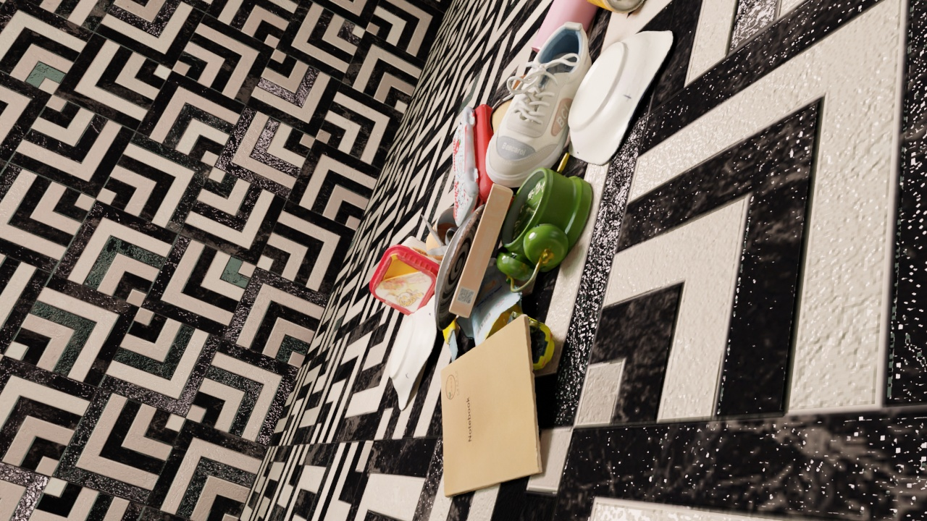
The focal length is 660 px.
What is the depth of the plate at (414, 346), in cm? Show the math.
Edges: (433, 297), (397, 394)
Actual size ≈ 17.1 cm
Size in pixels = √((433 - 397)² + (394 - 297)²) = 103 px
Distance = focal length × actual size / size in pixels = 660 × 17.1 / 103 = 109.6 cm
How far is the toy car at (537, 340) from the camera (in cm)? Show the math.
Edges: (512, 311), (543, 368)
Actual size ≈ 6.6 cm
Size in pixels = √((543 - 512)² + (368 - 311)²) = 65 px
Distance = focal length × actual size / size in pixels = 660 × 6.6 / 65 = 67.0 cm
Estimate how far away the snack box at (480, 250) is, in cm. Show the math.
Edges: (504, 186), (458, 316)
Actual size ≈ 16.6 cm
Size in pixels = √((504 - 458)² + (316 - 186)²) = 138 px
Distance = focal length × actual size / size in pixels = 660 × 16.6 / 138 = 79.4 cm
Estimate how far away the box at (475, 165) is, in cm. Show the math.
Edges: (464, 106), (463, 223)
Actual size ≈ 17.5 cm
Size in pixels = √((464 - 463)² + (223 - 106)²) = 117 px
Distance = focal length × actual size / size in pixels = 660 × 17.5 / 117 = 98.7 cm
